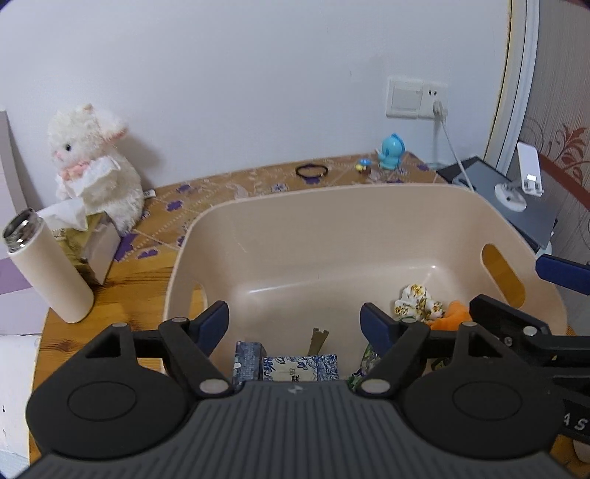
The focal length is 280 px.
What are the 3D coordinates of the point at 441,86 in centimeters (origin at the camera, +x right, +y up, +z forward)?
(34.0, 36.1, 50.4)

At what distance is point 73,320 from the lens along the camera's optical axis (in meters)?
0.268

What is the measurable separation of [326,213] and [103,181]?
1.093 ft

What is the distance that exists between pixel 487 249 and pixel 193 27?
20.72 inches

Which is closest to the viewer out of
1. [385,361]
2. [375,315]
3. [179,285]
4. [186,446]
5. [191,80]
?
[186,446]

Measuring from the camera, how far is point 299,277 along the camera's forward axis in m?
0.316

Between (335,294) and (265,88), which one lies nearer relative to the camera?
(335,294)

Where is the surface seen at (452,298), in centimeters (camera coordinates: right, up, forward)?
(19.2, -7.1, 29.5)

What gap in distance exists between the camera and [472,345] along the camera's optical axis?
0.258 feet

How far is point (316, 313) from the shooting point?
293 millimetres

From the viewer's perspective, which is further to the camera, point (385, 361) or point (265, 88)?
point (265, 88)

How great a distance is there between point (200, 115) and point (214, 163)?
104mm

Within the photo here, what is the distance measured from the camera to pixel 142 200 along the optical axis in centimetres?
43.2

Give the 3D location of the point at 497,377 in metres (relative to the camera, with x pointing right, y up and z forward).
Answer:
(0.053, -0.037, 0.052)

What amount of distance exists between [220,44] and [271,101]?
0.481 feet

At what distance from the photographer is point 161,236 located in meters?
0.397

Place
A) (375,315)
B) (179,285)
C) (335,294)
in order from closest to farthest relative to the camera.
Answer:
(375,315) → (179,285) → (335,294)

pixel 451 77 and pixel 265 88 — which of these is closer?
pixel 265 88

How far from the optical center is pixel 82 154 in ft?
1.020

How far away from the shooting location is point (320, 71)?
44.1 centimetres

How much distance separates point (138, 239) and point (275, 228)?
264 millimetres

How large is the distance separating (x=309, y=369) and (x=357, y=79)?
1.661ft

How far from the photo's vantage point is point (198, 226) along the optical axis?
0.227m
